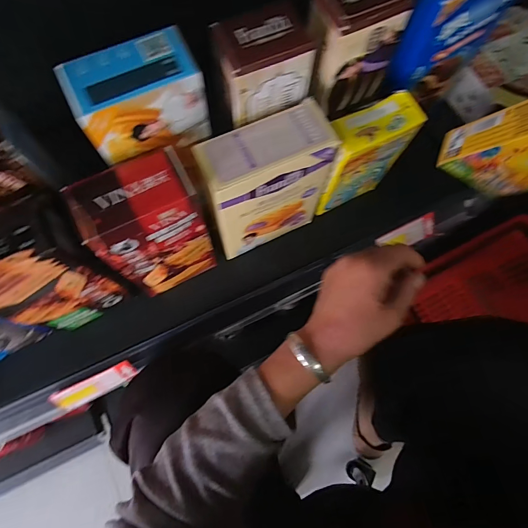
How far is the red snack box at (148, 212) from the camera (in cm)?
35.3
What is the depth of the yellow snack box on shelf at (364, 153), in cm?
40.7
